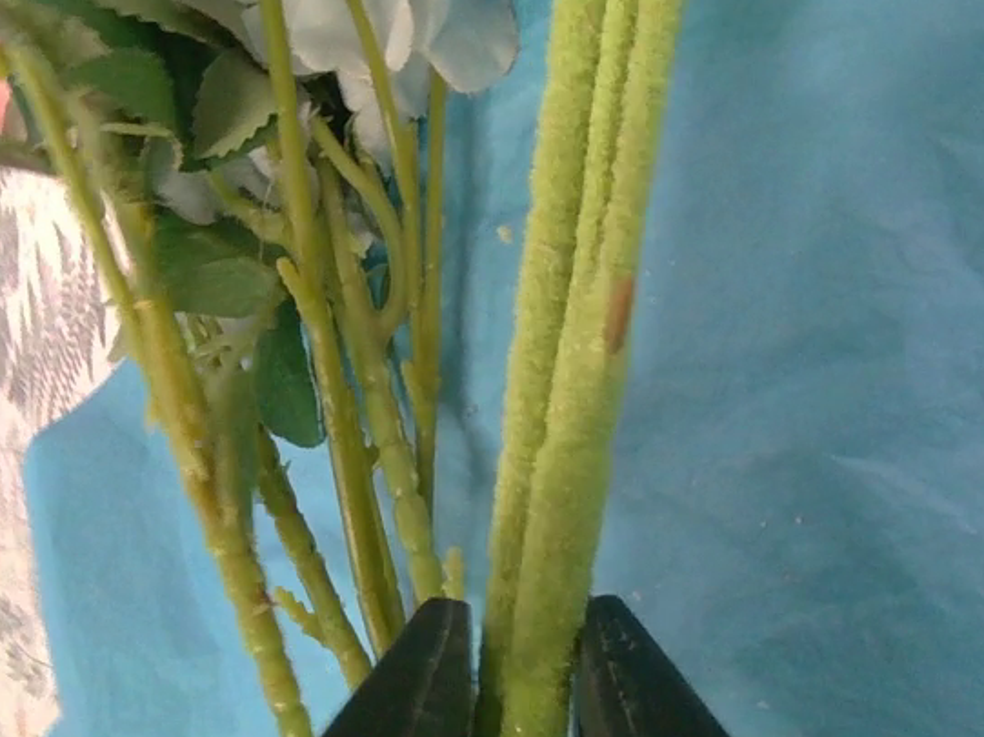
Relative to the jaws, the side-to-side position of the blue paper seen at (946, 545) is 44mm to the right.
